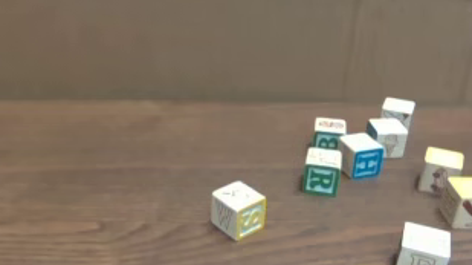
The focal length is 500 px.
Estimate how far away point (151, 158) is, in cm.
49.8
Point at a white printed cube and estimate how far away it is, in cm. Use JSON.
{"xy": [236, 201], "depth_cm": 38.0}
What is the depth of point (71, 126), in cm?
56.3
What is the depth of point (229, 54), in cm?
61.4
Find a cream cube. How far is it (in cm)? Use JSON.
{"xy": [443, 160], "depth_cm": 43.2}
